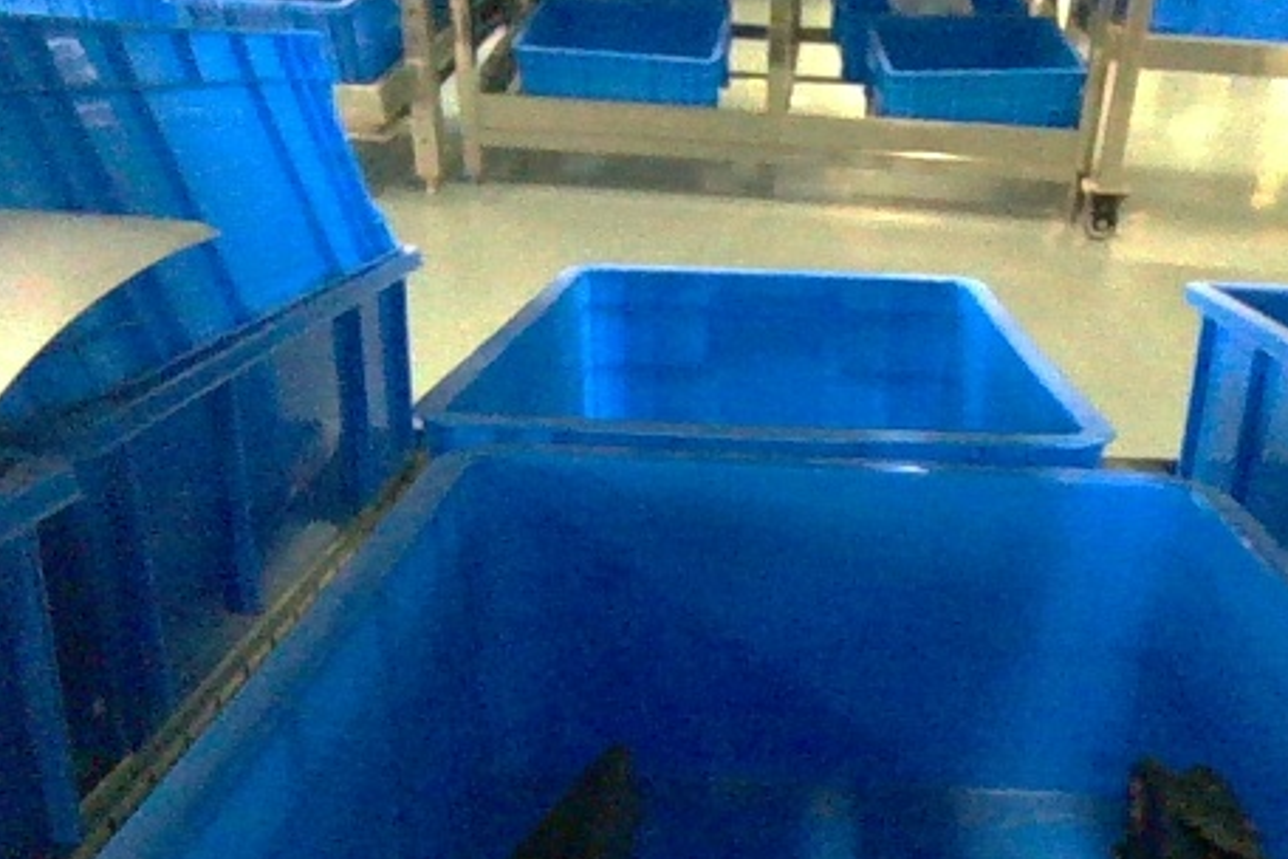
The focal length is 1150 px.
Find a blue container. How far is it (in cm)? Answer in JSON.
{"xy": [693, 360], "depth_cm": 90.9}
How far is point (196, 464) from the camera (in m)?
0.57
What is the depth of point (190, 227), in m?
0.45
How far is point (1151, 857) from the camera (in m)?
0.09
